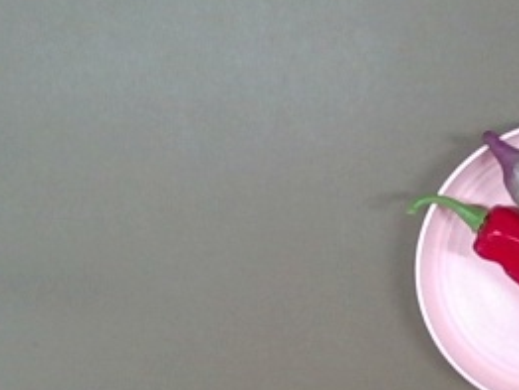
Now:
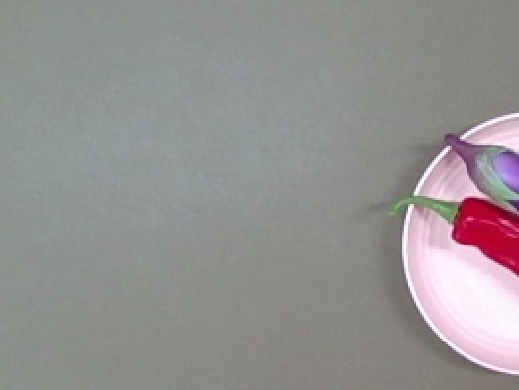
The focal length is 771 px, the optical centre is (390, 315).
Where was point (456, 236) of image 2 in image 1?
[478, 248]
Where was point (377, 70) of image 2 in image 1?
[420, 41]
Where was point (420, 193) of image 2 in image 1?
[446, 192]
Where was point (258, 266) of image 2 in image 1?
[257, 240]
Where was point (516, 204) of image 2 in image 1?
out of view
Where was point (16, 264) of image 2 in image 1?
out of view
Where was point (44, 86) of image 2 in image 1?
[47, 1]
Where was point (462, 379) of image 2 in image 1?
out of view
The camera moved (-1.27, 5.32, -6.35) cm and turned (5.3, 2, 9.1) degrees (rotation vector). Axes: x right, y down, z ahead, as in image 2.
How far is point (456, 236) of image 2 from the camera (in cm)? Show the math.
In image 1: (478, 248)
Lens distortion: small
With the camera's turn undone = (478, 248) rotated by (-5.3, -2, -9.1) degrees = (445, 308)
Parallax in y = 308 - 236 = 72 px
Pixels from centre = 308 - 315 = -7 px
Depth = (focal length × move down - pixels from centre × move ahead) / parallax = (771 × 5.32 - (-7) × (-6.35)) / 72 = (4101.72 - 44.45) / 72 = 4057.27 / 72 = 56.4 cm
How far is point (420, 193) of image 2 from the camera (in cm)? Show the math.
In image 1: (446, 192)
Lens distortion: small
With the camera's turn undone = (446, 192) rotated by (-5.3, -2, -9.1) degrees = (404, 259)
Parallax in y = 259 - 193 = 66 px
Pixels from centre = 259 - 315 = -56 px
Depth = (focal length × move down - pixels from centre × move ahead) / parallax = (771 × 5.32 - (-56) × (-6.35)) / 66 = (4101.72 - 355.6) / 66 = 3746.12 / 66 = 56.8 cm
